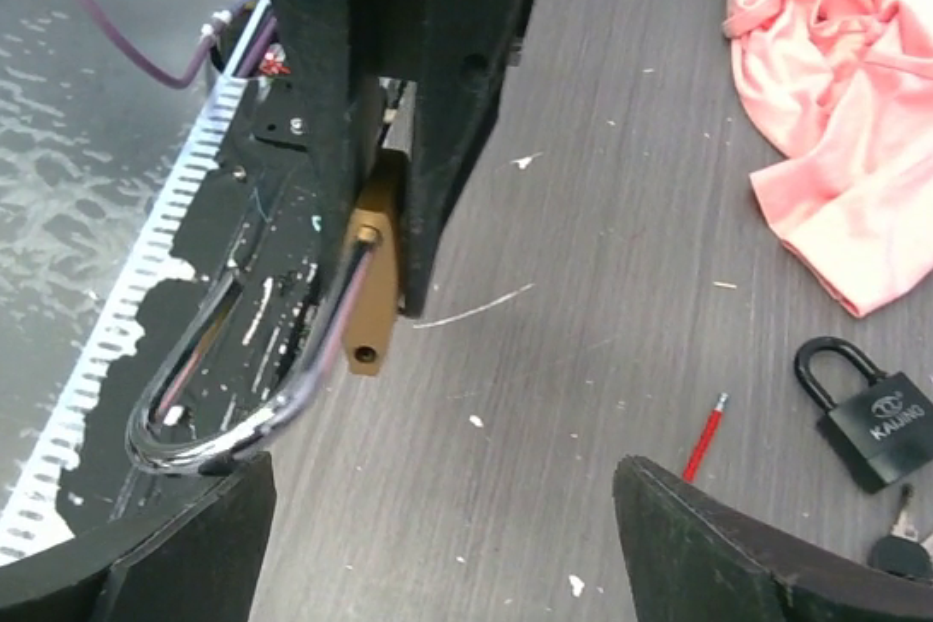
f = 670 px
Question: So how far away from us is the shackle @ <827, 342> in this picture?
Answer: 15.3 in

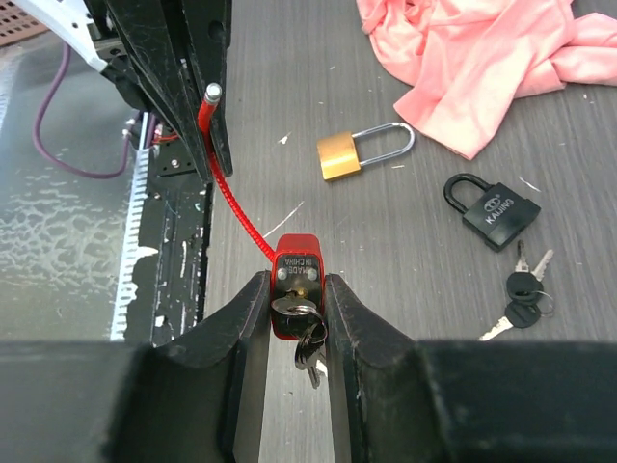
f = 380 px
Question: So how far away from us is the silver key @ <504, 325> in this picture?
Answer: 14.0 in

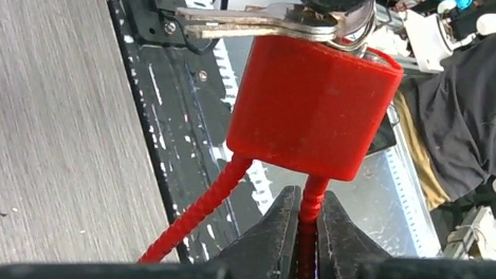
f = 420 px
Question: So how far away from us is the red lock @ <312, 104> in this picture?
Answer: 3.7 in

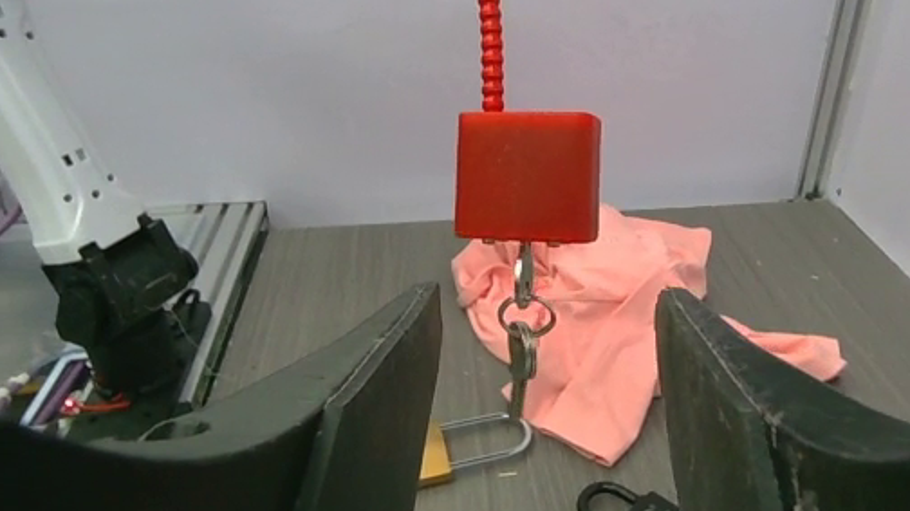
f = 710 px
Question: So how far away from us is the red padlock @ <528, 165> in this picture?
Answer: 5.8 in

